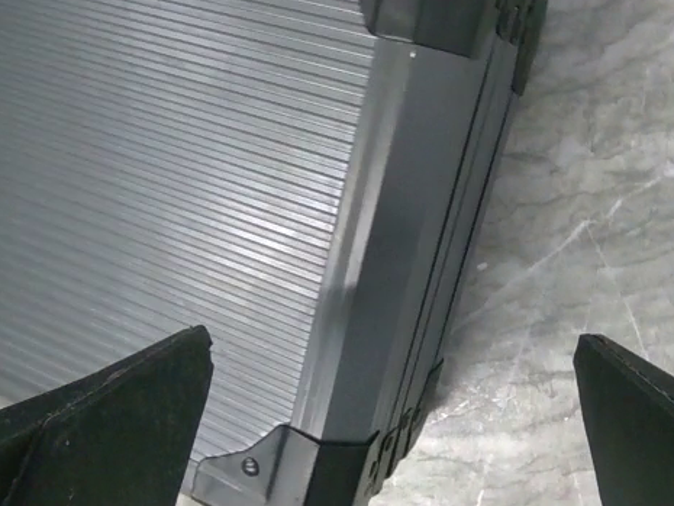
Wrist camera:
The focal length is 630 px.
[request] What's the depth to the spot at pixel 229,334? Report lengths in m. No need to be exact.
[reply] That's 0.19m.
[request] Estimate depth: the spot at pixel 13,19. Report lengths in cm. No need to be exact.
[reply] About 21cm.
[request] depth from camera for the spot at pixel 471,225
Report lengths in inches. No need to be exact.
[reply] Estimated at 9in.
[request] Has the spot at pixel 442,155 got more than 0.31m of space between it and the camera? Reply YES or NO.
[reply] NO
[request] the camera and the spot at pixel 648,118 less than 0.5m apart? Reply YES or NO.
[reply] YES
